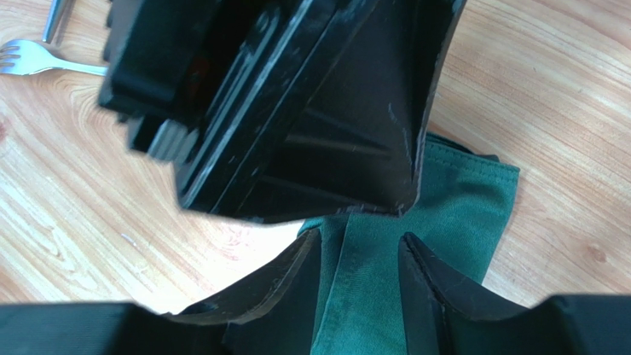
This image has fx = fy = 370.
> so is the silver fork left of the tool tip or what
yes
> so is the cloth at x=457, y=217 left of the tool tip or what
no
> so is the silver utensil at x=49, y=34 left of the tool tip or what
yes
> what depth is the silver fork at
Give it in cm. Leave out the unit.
23.5
